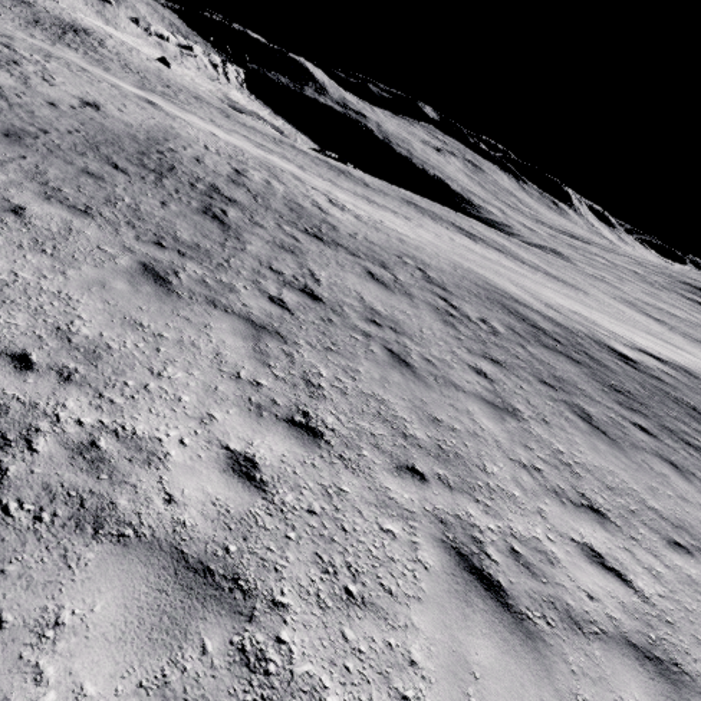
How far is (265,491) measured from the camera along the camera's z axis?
412cm

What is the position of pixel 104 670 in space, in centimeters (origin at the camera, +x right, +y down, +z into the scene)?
(-129, 168, 253)

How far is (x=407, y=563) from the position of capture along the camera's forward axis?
404cm

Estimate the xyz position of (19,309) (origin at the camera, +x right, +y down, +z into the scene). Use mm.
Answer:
(-3493, -444, 4985)

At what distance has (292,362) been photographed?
6.36 meters

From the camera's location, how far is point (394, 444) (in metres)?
5.64

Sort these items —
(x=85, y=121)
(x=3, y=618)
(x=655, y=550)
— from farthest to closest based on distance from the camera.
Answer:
(x=85, y=121), (x=655, y=550), (x=3, y=618)

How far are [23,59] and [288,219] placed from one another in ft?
40.0

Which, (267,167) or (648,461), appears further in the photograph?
(267,167)

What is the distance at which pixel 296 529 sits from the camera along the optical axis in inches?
153

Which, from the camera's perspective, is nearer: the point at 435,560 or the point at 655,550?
the point at 435,560

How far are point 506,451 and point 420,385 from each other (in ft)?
5.32

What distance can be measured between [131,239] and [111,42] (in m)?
73.7

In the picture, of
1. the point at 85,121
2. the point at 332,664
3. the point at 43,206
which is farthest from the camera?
the point at 85,121

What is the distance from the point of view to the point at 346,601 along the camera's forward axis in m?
3.48

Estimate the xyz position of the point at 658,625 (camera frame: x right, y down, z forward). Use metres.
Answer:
(3.11, 2.76, 4.62)

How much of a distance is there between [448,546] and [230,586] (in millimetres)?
2163

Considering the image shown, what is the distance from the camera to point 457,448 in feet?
20.2

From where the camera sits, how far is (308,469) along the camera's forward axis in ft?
15.2

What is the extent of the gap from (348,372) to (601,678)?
4329 mm

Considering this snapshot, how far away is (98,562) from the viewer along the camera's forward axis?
9.90 feet

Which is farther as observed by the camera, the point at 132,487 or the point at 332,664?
the point at 132,487

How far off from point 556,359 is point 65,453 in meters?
11.1
